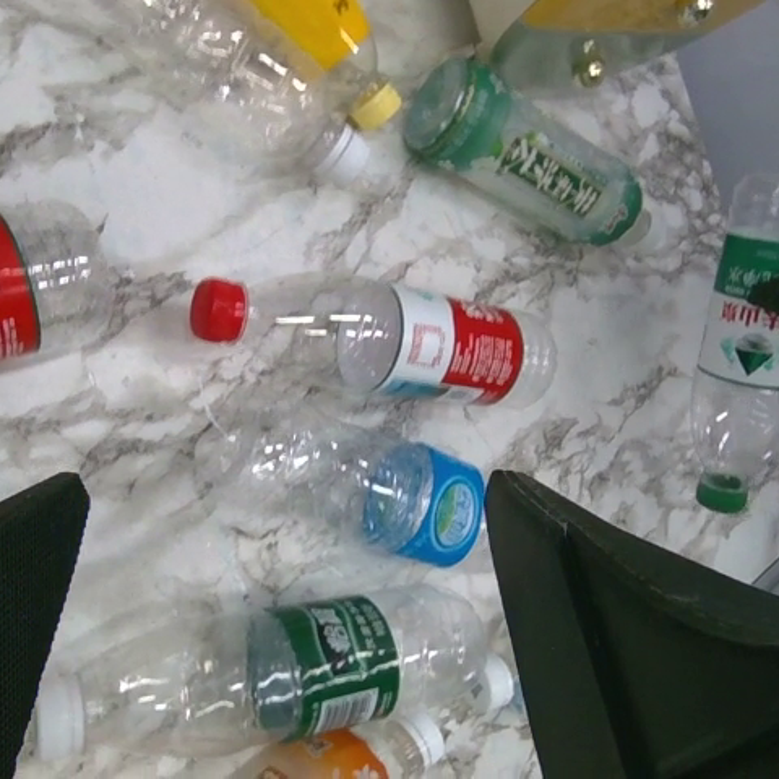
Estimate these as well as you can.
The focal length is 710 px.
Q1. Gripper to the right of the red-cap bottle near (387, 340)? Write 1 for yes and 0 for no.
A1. 0

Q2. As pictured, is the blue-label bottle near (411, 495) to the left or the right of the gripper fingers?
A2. Right

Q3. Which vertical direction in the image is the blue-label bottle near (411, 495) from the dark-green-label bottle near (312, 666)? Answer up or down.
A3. Up

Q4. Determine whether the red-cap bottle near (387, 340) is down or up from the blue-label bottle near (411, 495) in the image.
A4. Up

